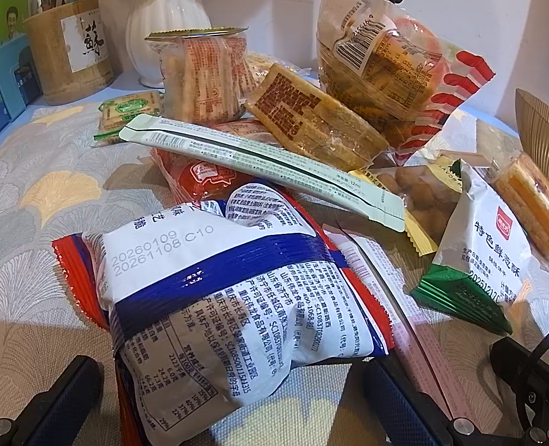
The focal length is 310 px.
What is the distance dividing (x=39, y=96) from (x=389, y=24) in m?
0.44

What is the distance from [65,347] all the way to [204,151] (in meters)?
0.10

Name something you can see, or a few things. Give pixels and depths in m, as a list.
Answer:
- blue-striped packet [221,312]: 0.076 m

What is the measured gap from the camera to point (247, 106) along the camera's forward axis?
0.595 feet

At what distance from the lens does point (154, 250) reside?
87 millimetres

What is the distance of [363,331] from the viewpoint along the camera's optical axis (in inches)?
3.52

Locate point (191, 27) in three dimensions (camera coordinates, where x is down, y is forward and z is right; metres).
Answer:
(-0.213, 0.274, -0.078)

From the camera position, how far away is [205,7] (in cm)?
28.4

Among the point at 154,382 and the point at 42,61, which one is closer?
the point at 154,382

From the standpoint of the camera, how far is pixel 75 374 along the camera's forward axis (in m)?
0.07

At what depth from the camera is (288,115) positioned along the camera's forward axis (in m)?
0.16

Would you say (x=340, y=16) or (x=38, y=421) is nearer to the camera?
(x=38, y=421)

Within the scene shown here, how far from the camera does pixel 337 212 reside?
0.459 feet

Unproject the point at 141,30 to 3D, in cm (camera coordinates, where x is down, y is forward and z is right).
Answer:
(-20.5, 25.1, -12.4)

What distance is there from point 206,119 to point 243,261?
131 millimetres

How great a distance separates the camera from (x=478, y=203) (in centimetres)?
11.8

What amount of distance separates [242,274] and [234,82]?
0.483 feet

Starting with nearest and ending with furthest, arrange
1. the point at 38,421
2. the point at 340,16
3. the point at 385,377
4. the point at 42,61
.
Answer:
the point at 38,421 < the point at 385,377 < the point at 340,16 < the point at 42,61
